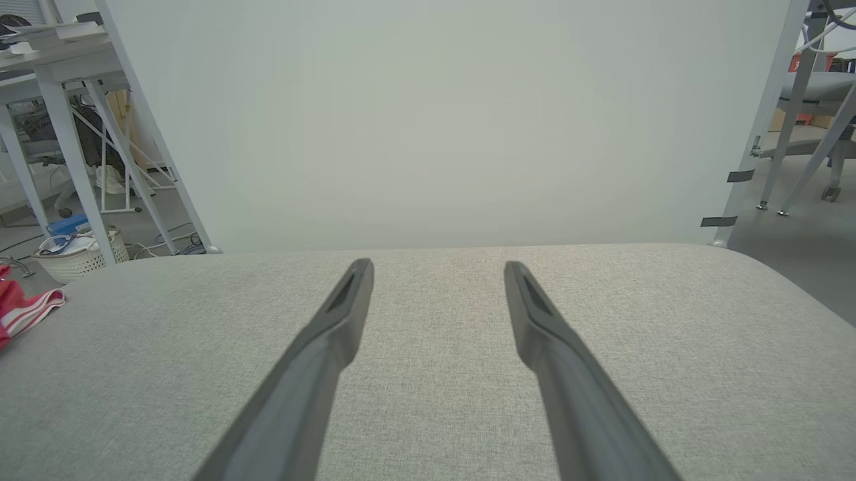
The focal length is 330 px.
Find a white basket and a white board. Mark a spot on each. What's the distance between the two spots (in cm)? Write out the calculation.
White basket: at (67, 266), depth ~ 123.0 cm
White board: at (378, 124), depth ~ 63.2 cm
Gap across the image ~ 136.3 cm
Depth gap = 123.0 - 63.2 = 59.8 cm
Distance = sqrt(gap across the image**2 + depth gap**2) = sqrt(136.3**2 + 59.8**2) = 148.8 cm
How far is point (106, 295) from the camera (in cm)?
45.6
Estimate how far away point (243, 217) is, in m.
0.796
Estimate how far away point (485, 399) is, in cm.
25.4
